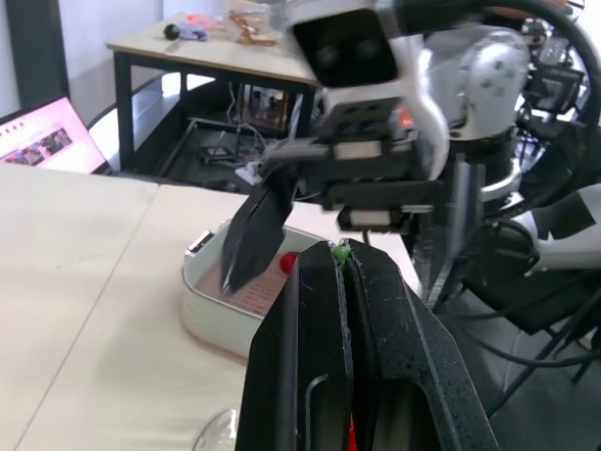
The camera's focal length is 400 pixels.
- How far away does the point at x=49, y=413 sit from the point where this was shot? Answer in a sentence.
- I'd say 31.5 cm.
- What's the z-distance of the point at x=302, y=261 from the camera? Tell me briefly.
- About 8.1 cm from the camera.
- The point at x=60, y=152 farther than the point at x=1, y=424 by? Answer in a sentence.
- The point at x=60, y=152 is 60.2 cm farther back.
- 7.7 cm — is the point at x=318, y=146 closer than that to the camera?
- no
